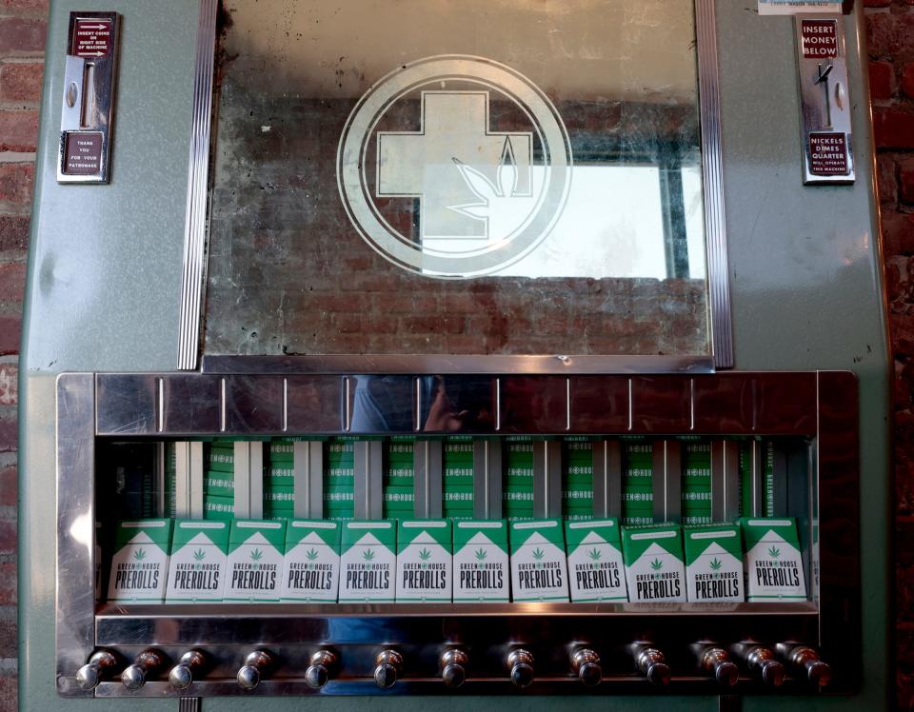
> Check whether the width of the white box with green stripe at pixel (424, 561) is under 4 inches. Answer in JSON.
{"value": true}
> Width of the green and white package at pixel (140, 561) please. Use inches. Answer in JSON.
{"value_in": 2.2}
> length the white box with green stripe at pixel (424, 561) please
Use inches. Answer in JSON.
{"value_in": 3.2}
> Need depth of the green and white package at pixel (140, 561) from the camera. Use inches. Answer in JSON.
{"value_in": 37.1}
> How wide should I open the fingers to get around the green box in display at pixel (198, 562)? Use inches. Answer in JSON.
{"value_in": 2.2}
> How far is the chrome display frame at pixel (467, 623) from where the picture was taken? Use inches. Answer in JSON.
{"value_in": 36.2}
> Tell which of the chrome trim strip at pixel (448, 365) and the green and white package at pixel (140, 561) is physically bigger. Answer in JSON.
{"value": "chrome trim strip"}
